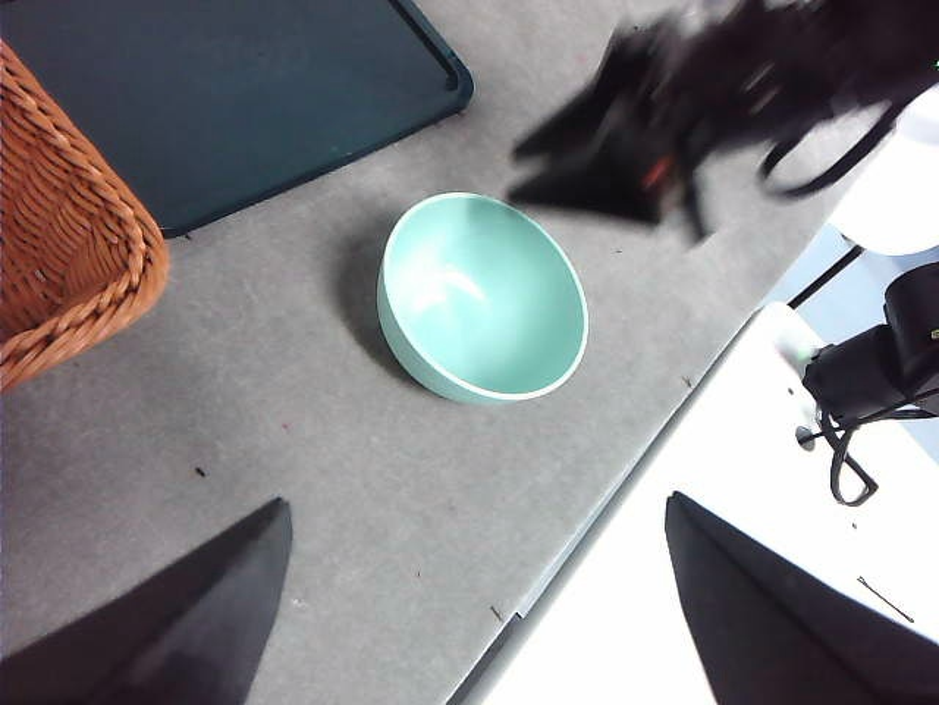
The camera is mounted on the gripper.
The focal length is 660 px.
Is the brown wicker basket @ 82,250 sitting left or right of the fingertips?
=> Left, that's it.
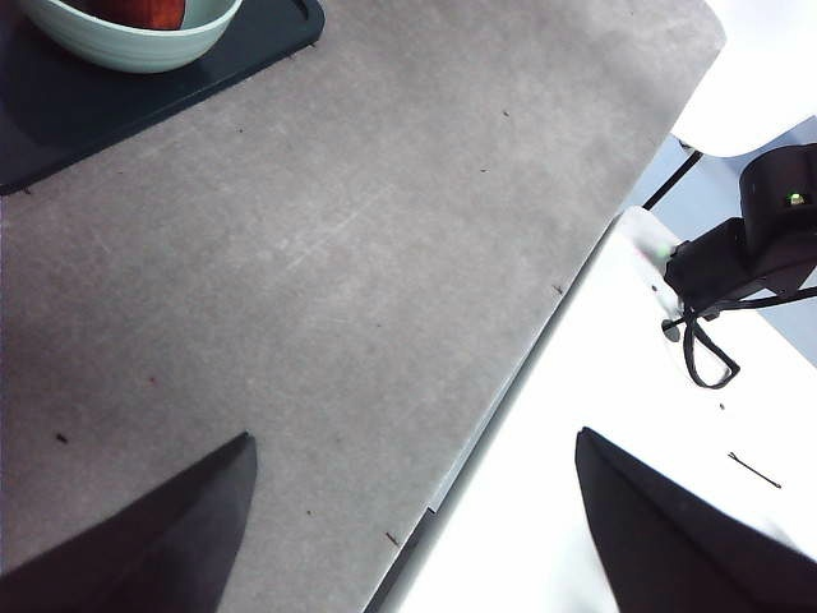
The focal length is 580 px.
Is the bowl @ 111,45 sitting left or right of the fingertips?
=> Left, that's it.
